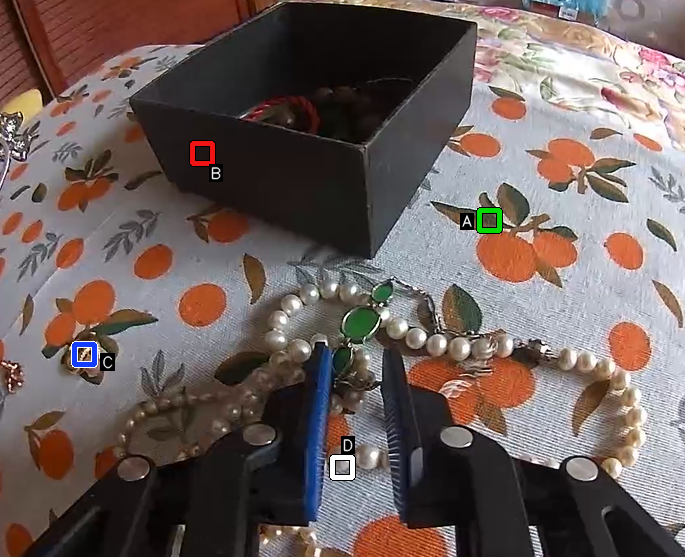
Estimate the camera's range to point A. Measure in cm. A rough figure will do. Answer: about 17 cm
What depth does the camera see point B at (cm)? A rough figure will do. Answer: about 16 cm
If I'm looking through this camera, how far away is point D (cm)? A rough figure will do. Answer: about 12 cm
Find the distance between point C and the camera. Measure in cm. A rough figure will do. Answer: about 15 cm
